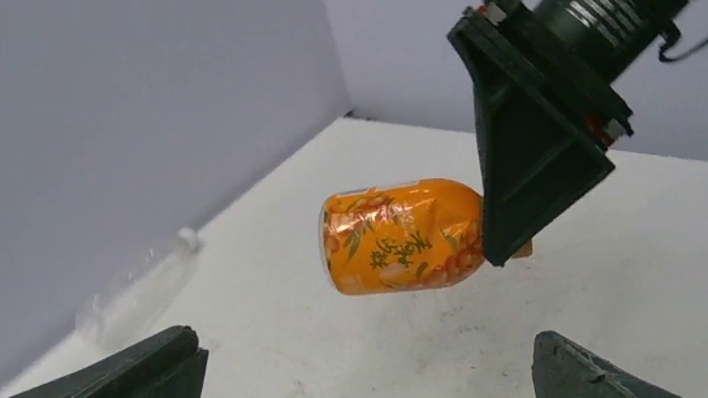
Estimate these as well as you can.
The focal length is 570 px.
How far is the orange bottle at pixel 400,230 from where the picture was taken?
Answer: about 0.305m
the orange bottle at pixel 400,230 how wide
Answer: about 0.057m
Work out how long the orange bottle at pixel 400,230 is.
Answer: about 0.088m
